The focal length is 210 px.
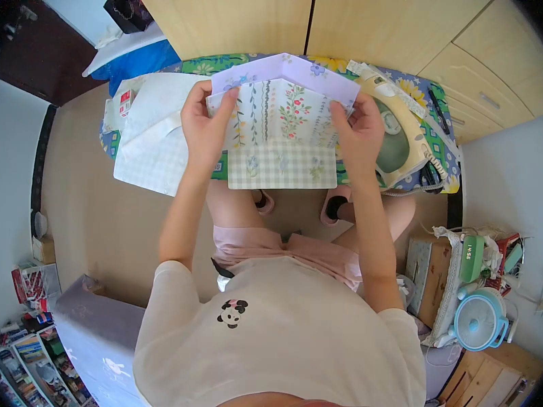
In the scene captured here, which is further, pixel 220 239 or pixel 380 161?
pixel 220 239

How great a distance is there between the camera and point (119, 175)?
370 millimetres

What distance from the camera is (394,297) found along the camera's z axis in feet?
0.893

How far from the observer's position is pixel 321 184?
0.383 m

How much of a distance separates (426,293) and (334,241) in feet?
1.731

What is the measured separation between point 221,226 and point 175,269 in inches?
7.71

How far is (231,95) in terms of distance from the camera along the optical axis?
22.3 cm

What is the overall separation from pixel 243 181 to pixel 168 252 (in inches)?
7.28

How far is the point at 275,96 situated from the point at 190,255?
284 millimetres

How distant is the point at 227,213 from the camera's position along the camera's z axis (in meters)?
0.476

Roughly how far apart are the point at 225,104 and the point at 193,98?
40 mm

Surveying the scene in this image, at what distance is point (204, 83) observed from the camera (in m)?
0.208

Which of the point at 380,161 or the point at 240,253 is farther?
the point at 240,253

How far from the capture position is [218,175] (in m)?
0.382

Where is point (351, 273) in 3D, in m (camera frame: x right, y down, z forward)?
(0.208, 0.178, 0.489)

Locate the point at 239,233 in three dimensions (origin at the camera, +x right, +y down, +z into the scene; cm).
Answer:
(-7.7, 7.2, 48.8)

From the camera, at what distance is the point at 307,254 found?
51.9 cm

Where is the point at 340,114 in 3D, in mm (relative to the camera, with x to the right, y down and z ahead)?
(85, -110, 232)

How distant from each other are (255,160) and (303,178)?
96 millimetres

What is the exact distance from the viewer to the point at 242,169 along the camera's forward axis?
1.251ft
